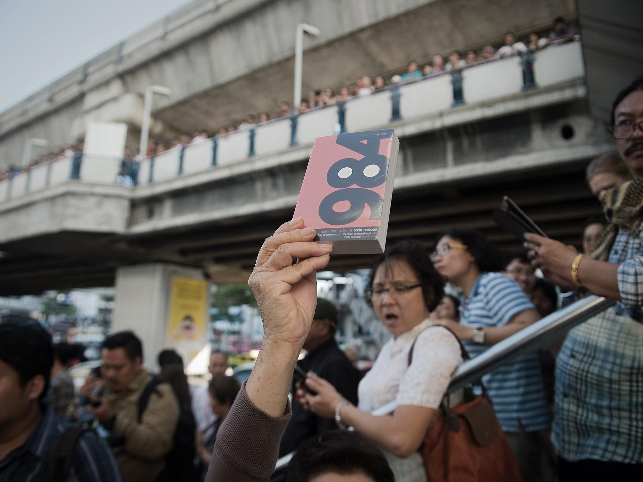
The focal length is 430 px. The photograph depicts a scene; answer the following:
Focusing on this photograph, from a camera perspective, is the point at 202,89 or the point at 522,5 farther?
the point at 202,89

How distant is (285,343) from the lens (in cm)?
109

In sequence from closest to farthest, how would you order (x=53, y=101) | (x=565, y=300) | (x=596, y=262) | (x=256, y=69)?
(x=596, y=262) < (x=565, y=300) < (x=256, y=69) < (x=53, y=101)

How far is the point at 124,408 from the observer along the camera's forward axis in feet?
10.8

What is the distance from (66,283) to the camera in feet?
68.1

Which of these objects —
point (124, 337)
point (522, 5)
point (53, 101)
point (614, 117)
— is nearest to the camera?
point (614, 117)

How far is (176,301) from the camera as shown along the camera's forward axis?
14.1 metres

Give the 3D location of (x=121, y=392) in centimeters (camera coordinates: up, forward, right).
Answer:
(-120, 344, -158)

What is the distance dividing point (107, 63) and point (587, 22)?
53.0ft

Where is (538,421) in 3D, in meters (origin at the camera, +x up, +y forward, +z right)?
(-1.00, 2.40, 1.20)

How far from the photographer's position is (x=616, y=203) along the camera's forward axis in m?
1.88

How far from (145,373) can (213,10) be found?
12.5 meters

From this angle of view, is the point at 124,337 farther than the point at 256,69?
No

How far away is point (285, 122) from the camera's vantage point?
9382mm

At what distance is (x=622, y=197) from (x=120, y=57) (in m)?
17.0

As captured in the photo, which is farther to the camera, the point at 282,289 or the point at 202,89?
the point at 202,89

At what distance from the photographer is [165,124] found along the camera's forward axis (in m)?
17.2

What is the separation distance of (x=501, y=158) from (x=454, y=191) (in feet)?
3.80

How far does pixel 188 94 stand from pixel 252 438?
15522 mm

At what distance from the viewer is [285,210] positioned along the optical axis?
30.7ft

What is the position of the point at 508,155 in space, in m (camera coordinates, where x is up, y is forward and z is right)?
(1.38, 7.00, 3.01)

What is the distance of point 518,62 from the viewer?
694 centimetres

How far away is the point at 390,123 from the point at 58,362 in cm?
627
